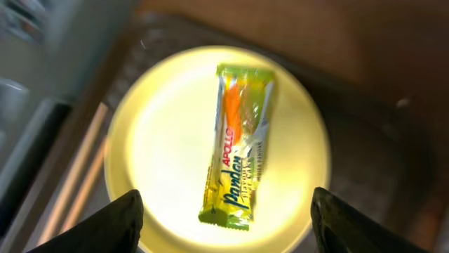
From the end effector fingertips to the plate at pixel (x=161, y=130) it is 13.3 cm.
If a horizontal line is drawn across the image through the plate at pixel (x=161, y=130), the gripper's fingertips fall below it.
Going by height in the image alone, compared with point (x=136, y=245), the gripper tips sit higher.
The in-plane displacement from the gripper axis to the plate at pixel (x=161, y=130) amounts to 5.7 cm left and 2.1 cm down.
